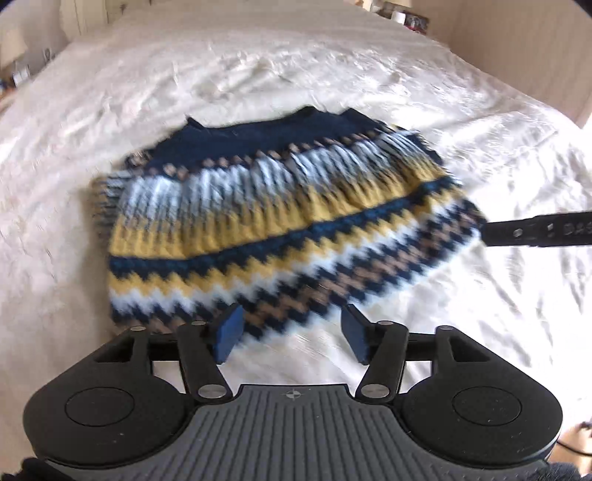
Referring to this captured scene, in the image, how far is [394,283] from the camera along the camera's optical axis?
0.238 meters

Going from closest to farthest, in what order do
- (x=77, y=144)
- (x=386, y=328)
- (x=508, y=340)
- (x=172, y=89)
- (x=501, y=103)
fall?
(x=386, y=328) < (x=508, y=340) < (x=77, y=144) < (x=172, y=89) < (x=501, y=103)

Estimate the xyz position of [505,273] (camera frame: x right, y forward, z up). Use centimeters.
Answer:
(25.4, 25.7, -3.2)

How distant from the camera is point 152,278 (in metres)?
0.212

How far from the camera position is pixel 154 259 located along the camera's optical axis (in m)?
0.221

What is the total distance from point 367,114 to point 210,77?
32.3 centimetres

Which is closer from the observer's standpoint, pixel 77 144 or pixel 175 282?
pixel 175 282

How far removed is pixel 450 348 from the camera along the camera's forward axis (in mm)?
75

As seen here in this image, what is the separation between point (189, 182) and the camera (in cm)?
26.7

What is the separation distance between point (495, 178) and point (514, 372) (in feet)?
1.429

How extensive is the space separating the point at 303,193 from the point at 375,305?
130mm

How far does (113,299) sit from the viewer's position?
0.188 m

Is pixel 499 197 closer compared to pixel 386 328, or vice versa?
pixel 386 328

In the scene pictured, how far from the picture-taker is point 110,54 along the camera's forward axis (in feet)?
2.043

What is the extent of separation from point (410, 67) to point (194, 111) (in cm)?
65.6

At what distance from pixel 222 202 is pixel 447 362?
24.2 centimetres

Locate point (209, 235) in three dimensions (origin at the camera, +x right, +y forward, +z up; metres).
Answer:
(-0.077, 0.246, 0.010)

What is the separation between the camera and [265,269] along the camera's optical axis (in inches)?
9.22

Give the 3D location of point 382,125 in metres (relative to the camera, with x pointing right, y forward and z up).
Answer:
(0.129, 0.357, 0.174)

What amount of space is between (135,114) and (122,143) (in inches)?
3.58

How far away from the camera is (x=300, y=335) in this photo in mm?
207

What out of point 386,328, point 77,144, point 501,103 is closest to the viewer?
point 386,328

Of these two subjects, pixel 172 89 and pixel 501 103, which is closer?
pixel 172 89
